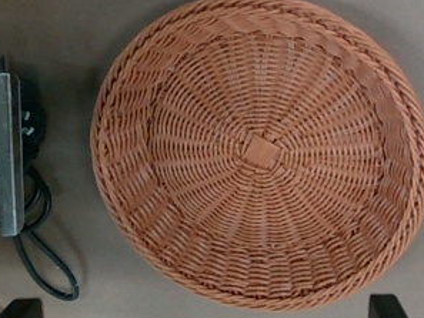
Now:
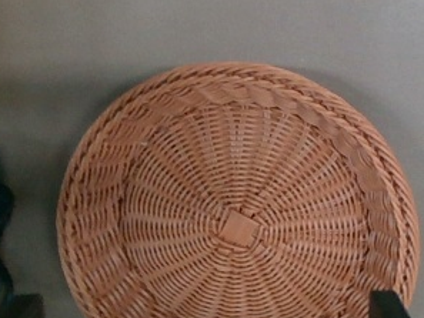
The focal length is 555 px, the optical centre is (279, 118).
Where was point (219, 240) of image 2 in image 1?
[241, 162]
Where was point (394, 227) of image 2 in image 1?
[409, 157]
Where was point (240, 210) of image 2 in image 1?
[262, 135]
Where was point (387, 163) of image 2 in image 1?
[406, 97]
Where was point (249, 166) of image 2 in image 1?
[272, 93]
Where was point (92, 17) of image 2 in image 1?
out of view
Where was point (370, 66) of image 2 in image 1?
out of view
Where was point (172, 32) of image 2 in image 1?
out of view
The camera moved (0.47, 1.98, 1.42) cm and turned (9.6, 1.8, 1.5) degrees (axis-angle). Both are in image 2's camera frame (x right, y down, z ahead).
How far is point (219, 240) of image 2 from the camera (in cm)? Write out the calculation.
In image 1: (241, 162)
Lens distortion: small
Without the rotation = (241, 162) rotated by (-9.6, -1.8, -1.5) degrees = (225, 259)
Parallax in y = 259 - 240 = 19 px
Pixels from centre = 259 - 118 = 141 px
Depth = (focal length * move down - pixels from centre * move ahead) / parallax = (555 * 1.98 - 141 * 1.42) / 19 = (1098.9 - 200.22) / 19 = 898.68 / 19 = 47.3 cm
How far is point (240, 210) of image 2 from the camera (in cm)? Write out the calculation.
In image 1: (262, 135)
Lens distortion: small
Without the rotation = (262, 135) rotated by (-9.6, -1.8, -1.5) degrees = (246, 230)
Parallax in y = 230 - 210 = 20 px
Pixels from centre = 230 - 118 = 112 px
Depth = (focal length * move down - pixels from centre * move ahead) / parallax = (555 * 1.98 - 112 * 1.42) / 20 = (1098.9 - 159.04) / 20 = 939.86 / 20 = 47.0 cm
